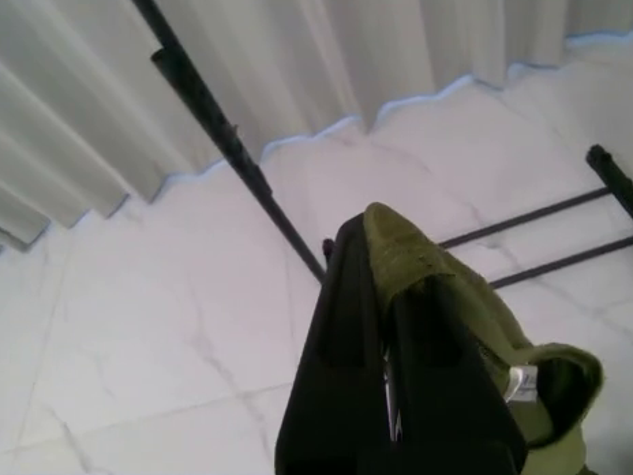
- distance camera to the spot at (123, 161): 145cm
- the spot at (506, 161) z-depth: 117cm
- line length the spot at (55, 326) to the spot at (97, 78): 76cm
